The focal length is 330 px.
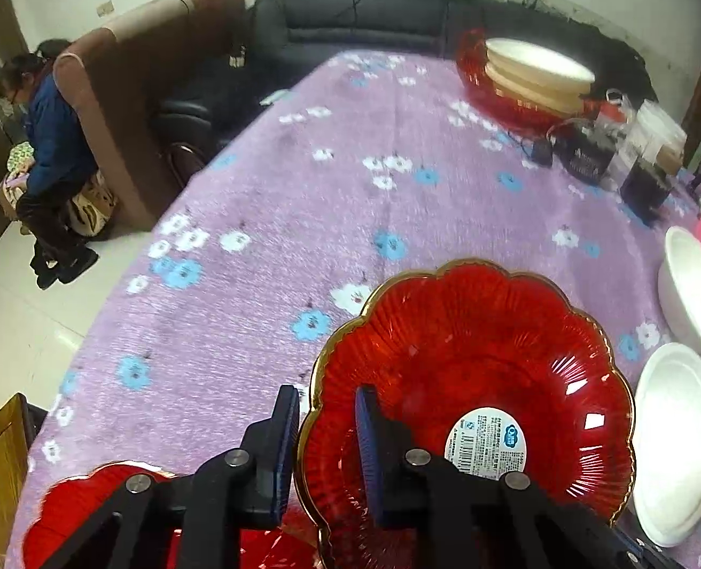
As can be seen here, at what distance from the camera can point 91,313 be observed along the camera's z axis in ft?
3.40

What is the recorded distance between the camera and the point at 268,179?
0.856 ft

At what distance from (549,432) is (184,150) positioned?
4.169 ft

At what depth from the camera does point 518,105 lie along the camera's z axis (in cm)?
29.9

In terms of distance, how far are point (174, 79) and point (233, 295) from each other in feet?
4.05

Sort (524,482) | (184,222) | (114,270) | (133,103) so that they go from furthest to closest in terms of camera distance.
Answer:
(114,270) > (133,103) > (184,222) > (524,482)

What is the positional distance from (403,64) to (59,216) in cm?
156.2

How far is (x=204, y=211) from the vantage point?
0.782 ft

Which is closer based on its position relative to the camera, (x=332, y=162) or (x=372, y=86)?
(x=332, y=162)

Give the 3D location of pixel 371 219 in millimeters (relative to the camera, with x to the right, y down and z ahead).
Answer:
(15, -48, 238)

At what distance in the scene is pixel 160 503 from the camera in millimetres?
56

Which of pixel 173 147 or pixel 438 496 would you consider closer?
pixel 438 496

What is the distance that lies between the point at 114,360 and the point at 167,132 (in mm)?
1129

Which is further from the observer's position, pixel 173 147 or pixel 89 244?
pixel 89 244

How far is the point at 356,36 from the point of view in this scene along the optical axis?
3.318ft

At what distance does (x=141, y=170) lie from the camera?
1.00 meters

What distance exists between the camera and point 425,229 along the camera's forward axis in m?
0.23

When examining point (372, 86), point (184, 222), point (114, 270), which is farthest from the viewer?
point (114, 270)

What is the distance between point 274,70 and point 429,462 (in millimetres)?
1434

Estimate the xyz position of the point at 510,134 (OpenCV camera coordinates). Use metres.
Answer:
(0.188, -0.177, 0.325)

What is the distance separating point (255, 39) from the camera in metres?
1.07

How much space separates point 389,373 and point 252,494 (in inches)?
3.19

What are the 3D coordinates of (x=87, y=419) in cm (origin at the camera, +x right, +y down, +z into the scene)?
(-16.1, 8.0, 14.2)
